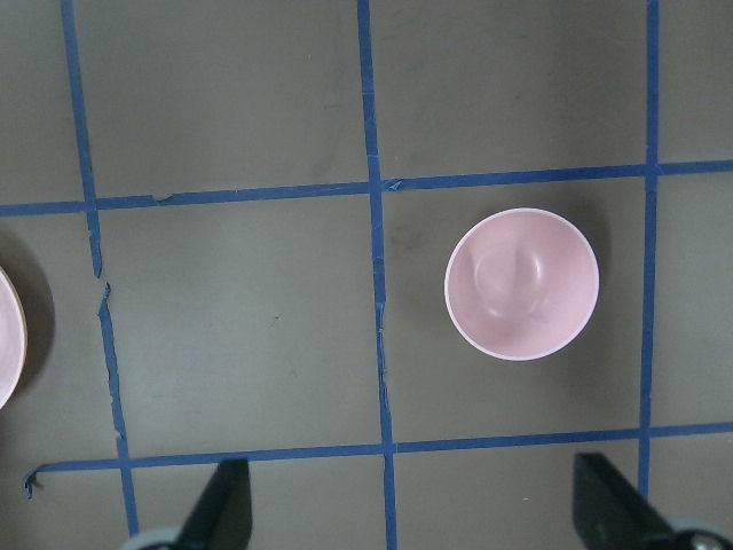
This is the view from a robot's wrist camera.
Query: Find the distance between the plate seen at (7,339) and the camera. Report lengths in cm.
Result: 45.8 cm
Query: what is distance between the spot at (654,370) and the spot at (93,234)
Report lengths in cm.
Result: 51.0 cm
